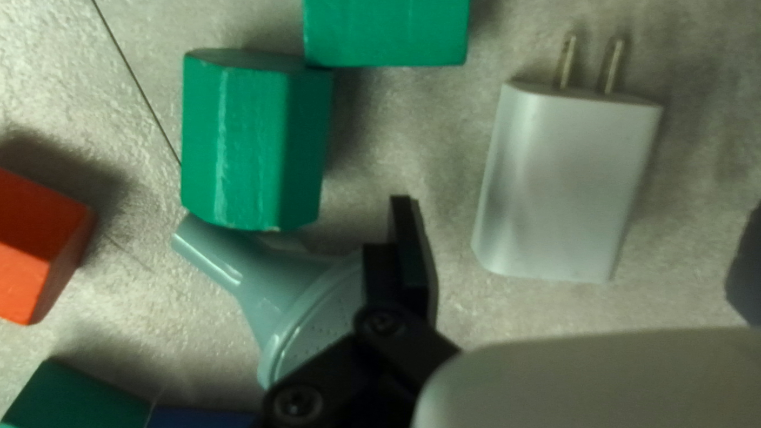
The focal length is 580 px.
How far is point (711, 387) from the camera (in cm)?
7.3
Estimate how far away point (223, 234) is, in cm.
16.9
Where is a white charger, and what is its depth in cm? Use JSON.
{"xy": [570, 180], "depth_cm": 15.9}
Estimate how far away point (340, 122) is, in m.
0.17
